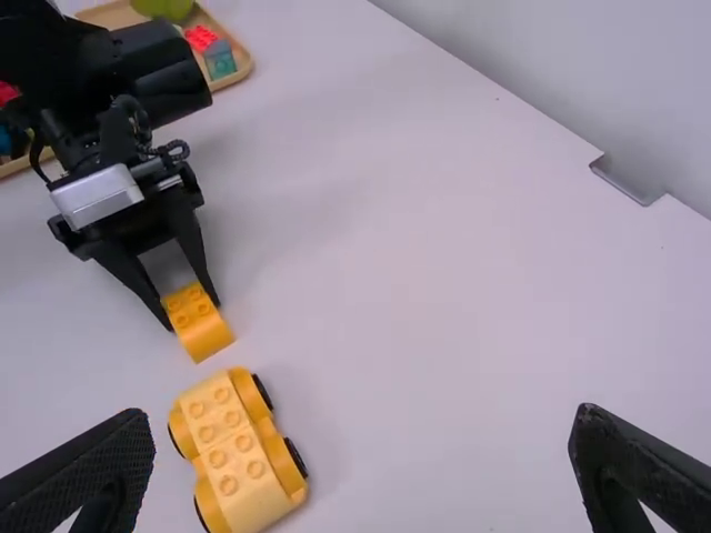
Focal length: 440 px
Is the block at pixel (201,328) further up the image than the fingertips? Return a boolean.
True

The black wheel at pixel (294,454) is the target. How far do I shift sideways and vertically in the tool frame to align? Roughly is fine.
4 cm to the left, then 14 cm down

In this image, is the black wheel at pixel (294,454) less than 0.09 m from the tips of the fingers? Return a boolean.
False

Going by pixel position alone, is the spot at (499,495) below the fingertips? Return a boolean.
True

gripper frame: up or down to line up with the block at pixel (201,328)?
Down

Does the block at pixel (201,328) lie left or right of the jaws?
Left

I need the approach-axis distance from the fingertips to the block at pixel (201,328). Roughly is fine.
19 cm

